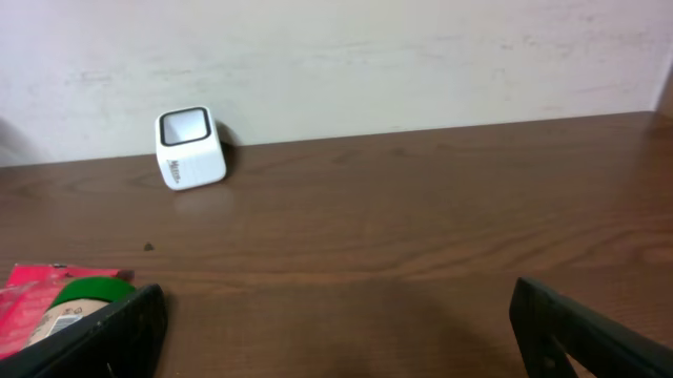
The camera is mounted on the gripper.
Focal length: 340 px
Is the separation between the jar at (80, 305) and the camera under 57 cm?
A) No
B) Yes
B)
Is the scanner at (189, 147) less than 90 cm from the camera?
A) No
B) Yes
B)
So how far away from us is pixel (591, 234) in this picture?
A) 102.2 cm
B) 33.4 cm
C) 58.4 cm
B)
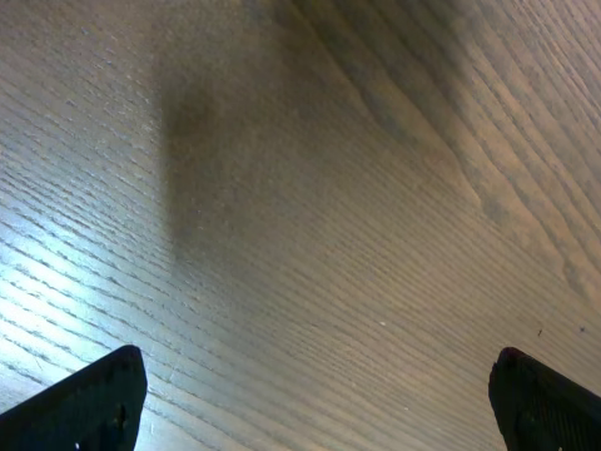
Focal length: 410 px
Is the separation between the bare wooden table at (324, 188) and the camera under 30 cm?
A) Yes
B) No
A)
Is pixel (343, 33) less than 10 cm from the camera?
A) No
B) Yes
A)
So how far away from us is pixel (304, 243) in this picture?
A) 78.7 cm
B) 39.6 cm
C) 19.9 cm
C)
